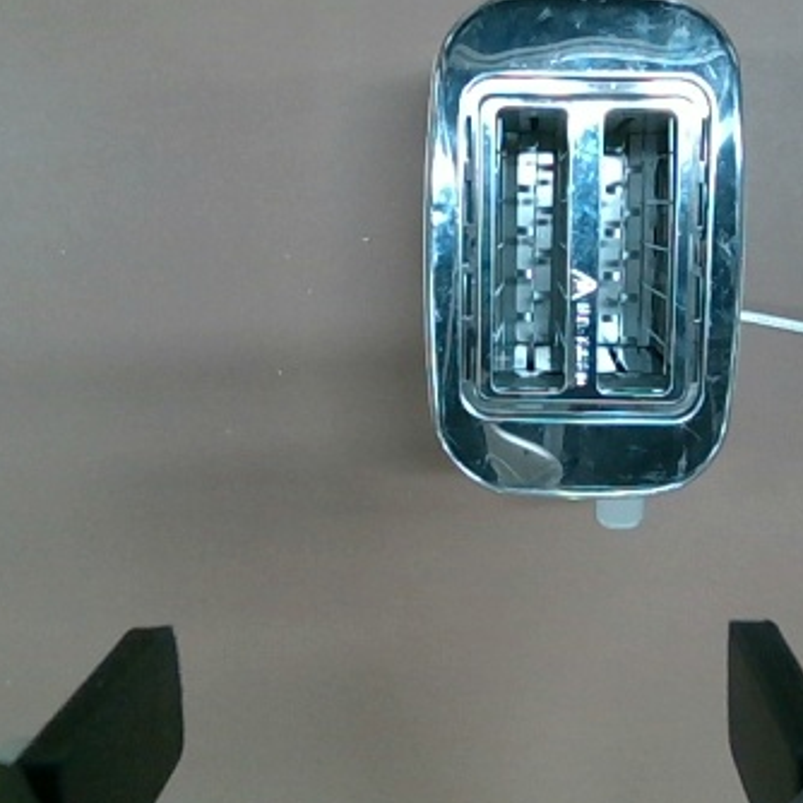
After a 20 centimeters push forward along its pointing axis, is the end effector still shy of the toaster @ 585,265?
Yes
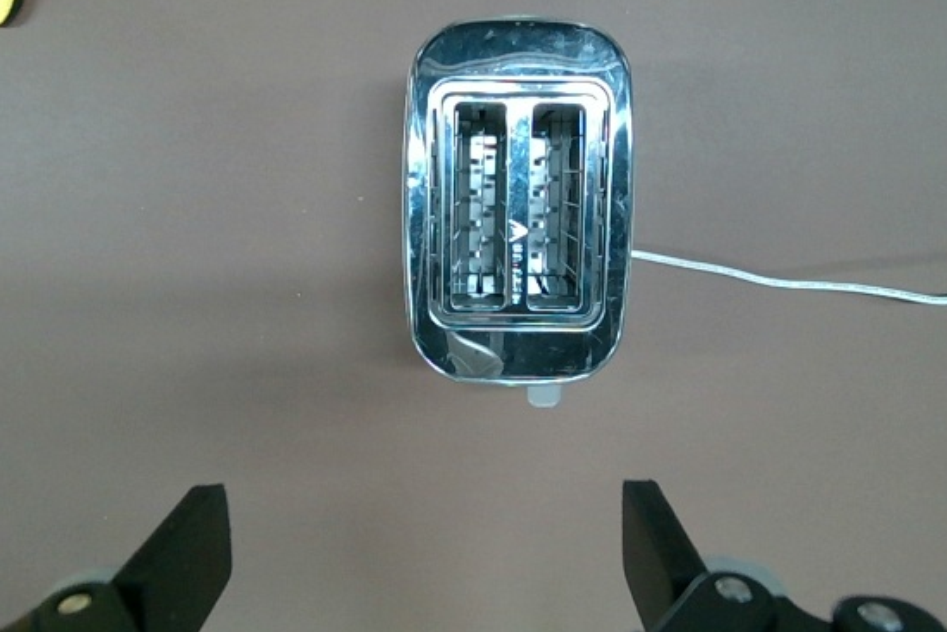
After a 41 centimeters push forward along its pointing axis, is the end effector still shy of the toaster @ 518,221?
No
